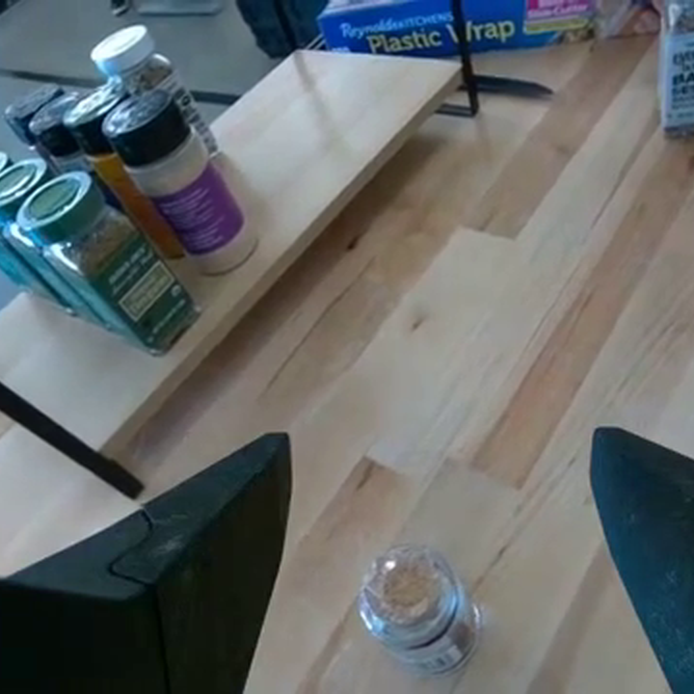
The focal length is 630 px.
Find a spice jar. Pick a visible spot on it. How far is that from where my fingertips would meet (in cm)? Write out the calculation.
Where the fingertips would meet: pixel (434, 461), depth: about 11.0 cm
Spice jar: pixel (147, 132), depth: about 34.3 cm
Forward = object depth - fingertip depth = 34.3 - 11.0 = 23.3 cm
Right of the fingertips: about -13.7 cm
Down from the fingertips: about -14.0 cm
Total distance = sqrt(forward^2 + right^2 + down^2) = sqrt(23.3^2 + (-13.7)^2 + (-14.0)^2) = 30.4 cm
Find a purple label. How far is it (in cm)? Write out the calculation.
Position in the image: (199, 209)
Edge pixels: (187, 188), (221, 246)
Size in the image = sqrt((221 - 187)^2 + (246 - 188)^2) = 67 px
Real size: about 4.2 cm
Distance from the camera = focal length * real size / size in the image = 630 * 4.2 / 67 = 39.5 cm
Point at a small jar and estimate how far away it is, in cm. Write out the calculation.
Position in the image: (95, 247)
Edge pixels: (39, 188), (178, 336)
Size in the image = sqrt((178 - 39)^2 + (336 - 188)^2) = 203 px
Real size: about 11.0 cm
Distance from the camera = focal length * real size / size in the image = 630 * 11.0 / 203 = 34.1 cm
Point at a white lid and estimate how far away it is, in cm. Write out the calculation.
Position in the image: (122, 51)
Edge pixels: (94, 65), (149, 35)
Size in the image = sqrt((149 - 94)^2 + (65 - 35)^2) = 63 px
Real size: about 4.4 cm
Distance from the camera = focal length * real size / size in the image = 630 * 4.4 / 63 = 44.0 cm
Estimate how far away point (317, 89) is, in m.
0.54
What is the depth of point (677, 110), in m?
0.42
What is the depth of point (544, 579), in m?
0.28
